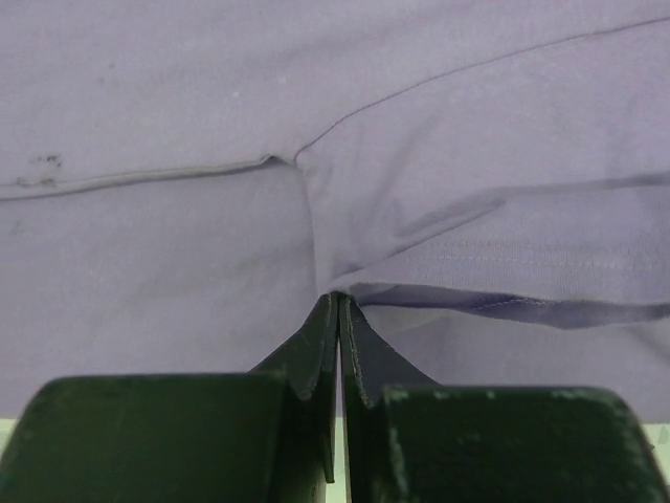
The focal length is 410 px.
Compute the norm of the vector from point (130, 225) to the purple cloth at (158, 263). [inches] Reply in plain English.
Measured point to point, point (130, 225) and the purple cloth at (158, 263) are 0.8 inches apart.
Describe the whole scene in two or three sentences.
A pale purple-grey fabric item, which looks like a garment, fills most of the view, with seams, folds and a stitched hem on the right. Two dark gripper fingers reach up from the bottom and meet at the fabric near the middle. A strip of pale greenish surface shows along the bottom edge, and there are a few small dark marks on the fabric at the left.
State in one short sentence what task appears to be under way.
A gripper seems to be handling a piece of fabric, perhaps to fold or straighten it.
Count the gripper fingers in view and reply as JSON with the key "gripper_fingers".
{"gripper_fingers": 2}
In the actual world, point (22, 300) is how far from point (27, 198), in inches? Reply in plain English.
Measured in 3D, the distance from point (22, 300) to point (27, 198) is 1.9 inches.
